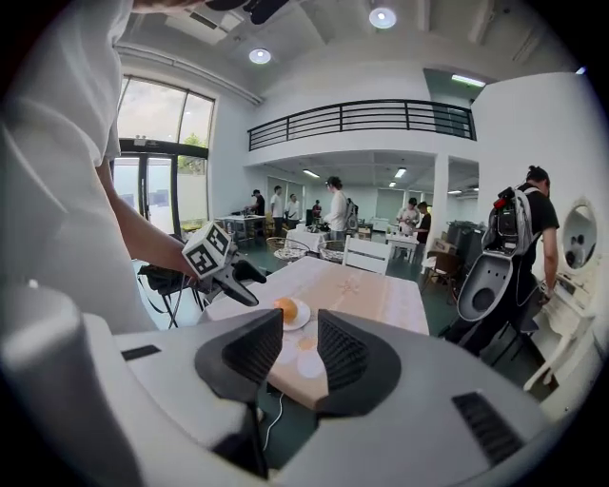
From the lens, the point at (386, 126) is about 2.44 meters away.
From the lens, the point at (353, 309) is about 0.49 meters away.
From the lens, the point at (189, 204) is about 3.34 meters away.
From the lens, the point at (334, 170) is about 5.12 meters away.
From the lens, the point at (362, 216) is about 6.55 meters away.
From the lens, the point at (370, 165) is about 3.84 meters away.
The segment joining the point at (386, 126) and the point at (362, 216) has a length of 4.43 meters.
Judging by eye, the point at (206, 176) is 3.58 meters from the camera.
